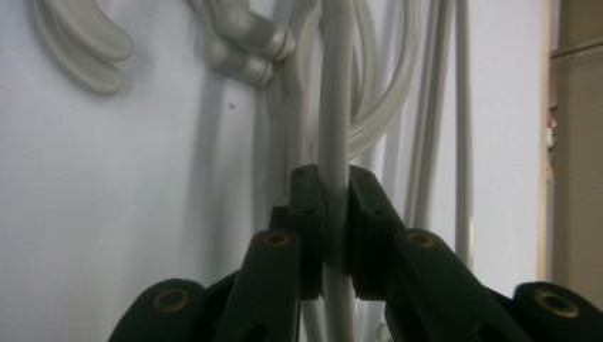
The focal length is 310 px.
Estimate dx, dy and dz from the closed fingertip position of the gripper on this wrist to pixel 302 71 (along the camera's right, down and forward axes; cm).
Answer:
(-0.8, -4.8, 1.7)

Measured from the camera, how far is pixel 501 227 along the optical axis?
28.1 centimetres

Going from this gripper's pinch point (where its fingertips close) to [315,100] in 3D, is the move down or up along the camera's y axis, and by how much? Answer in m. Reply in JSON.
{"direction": "up", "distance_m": 0.042}

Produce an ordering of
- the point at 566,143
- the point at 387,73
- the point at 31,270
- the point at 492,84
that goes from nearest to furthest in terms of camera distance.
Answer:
1. the point at 31,270
2. the point at 387,73
3. the point at 492,84
4. the point at 566,143

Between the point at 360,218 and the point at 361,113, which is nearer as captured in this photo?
the point at 360,218

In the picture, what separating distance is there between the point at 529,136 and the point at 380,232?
33.9 cm

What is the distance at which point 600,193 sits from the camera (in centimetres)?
118.1

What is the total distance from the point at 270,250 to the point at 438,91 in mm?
186

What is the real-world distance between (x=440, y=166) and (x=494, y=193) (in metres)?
0.09

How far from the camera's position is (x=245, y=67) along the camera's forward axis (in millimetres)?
131

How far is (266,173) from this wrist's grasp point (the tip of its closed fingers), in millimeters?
37

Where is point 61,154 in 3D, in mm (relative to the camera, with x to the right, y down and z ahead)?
(-79, -5, 102)

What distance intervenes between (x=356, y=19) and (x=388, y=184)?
0.10 metres

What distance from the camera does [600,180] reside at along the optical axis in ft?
3.89

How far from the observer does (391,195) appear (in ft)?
0.64

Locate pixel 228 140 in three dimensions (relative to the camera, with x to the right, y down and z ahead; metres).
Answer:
(-0.032, -0.013, 0.135)

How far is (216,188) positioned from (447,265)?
3.79 inches

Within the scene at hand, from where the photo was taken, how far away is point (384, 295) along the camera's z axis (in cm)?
7.8

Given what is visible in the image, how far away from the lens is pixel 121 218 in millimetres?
111

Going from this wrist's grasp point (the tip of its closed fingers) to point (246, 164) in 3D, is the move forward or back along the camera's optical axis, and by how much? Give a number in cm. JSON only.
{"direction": "forward", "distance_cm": 2.7}

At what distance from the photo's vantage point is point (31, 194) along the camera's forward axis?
0.10 metres

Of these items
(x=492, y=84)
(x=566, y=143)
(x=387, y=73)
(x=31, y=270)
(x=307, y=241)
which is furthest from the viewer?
(x=566, y=143)

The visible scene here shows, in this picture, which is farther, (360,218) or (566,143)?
(566,143)

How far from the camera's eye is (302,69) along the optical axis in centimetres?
12.9

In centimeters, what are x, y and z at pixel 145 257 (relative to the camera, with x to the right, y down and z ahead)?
(-5.8, 3.2, 11.5)

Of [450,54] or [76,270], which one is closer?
[76,270]

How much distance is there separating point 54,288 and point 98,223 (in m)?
0.02
